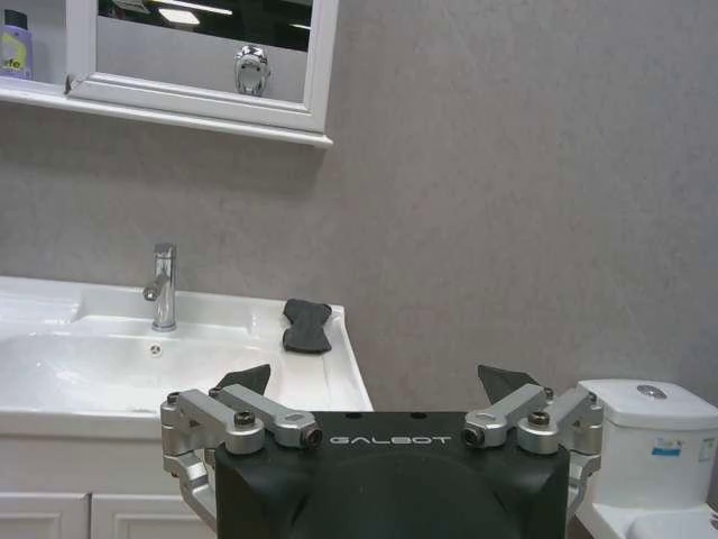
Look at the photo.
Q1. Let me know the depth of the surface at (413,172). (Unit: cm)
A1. The depth is 103.8 cm.

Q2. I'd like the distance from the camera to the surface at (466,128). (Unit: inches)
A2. Its depth is about 40.7 in.

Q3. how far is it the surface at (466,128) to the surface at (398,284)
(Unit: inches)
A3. Just about 16.0 in.

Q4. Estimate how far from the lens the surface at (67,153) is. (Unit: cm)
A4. Roughly 92.4 cm from the viewpoint.

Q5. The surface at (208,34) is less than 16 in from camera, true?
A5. Nope

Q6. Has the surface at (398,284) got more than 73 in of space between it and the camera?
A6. Nope

